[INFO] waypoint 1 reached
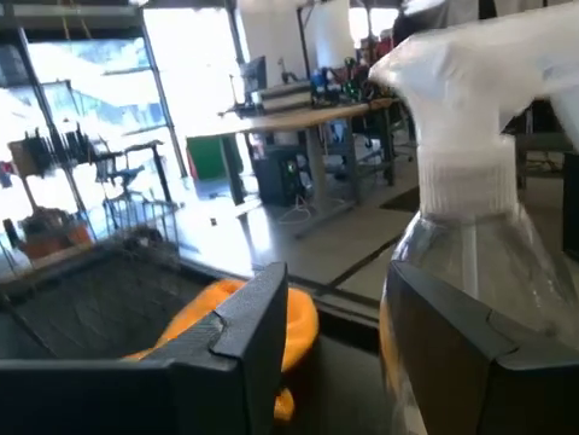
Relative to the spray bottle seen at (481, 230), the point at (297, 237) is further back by 2.98m.
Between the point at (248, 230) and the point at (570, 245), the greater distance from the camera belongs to the point at (248, 230).
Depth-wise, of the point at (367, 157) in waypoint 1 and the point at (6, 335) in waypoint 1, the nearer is the point at (6, 335) in waypoint 1.
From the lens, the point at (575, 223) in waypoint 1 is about 1.88m away.
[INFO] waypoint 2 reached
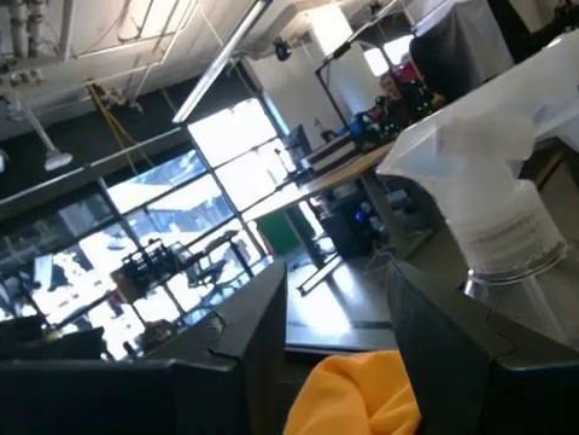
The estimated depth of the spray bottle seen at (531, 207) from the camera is 0.13m.
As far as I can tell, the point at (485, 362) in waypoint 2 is 0.06m from the camera.
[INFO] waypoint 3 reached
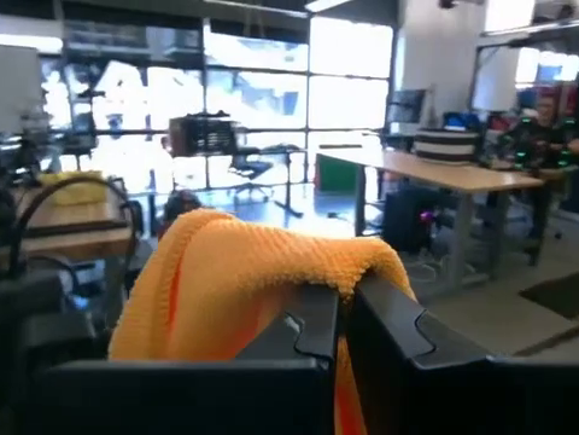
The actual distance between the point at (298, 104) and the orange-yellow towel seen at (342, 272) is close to 5.24m.
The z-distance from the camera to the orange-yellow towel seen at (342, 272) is 0.09m.
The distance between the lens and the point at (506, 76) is 4.10m.
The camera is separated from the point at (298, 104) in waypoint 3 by 5.12m.
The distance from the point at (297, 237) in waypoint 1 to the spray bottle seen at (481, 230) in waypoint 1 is 2.99m.
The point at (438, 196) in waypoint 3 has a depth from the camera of 3.65m.
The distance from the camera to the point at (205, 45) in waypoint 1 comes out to 5.41m.
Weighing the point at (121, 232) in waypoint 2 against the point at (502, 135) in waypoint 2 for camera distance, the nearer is the point at (502, 135) in waypoint 2.
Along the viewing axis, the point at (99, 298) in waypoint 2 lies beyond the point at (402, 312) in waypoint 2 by 4.51m.
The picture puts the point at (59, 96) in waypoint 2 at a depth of 4.42m.
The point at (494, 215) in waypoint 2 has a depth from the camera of 0.13m.
